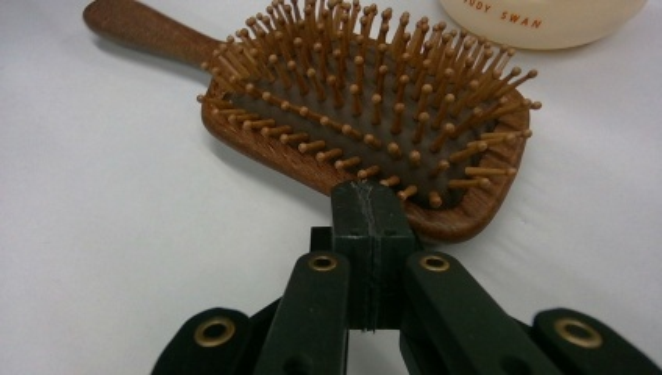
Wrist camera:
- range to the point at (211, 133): 14.3 cm
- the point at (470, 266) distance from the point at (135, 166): 14.3 cm
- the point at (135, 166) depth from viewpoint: 14.9 cm
